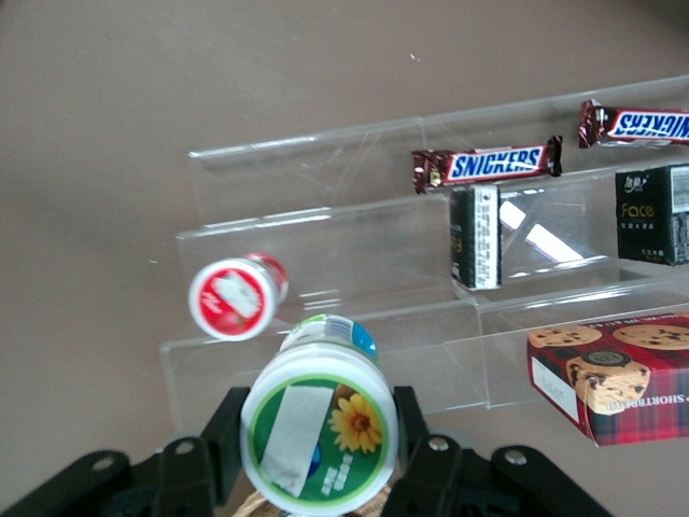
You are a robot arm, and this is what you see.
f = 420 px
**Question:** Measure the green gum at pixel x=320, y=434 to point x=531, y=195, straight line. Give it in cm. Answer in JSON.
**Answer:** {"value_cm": 36.7}

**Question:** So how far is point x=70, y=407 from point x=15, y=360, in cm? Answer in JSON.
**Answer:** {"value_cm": 7.9}

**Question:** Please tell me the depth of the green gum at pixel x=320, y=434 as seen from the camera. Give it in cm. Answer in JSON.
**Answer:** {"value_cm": 13.8}

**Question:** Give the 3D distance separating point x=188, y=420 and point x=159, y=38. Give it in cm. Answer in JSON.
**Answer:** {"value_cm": 37.7}

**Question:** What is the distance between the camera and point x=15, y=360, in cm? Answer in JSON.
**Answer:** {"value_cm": 45.3}

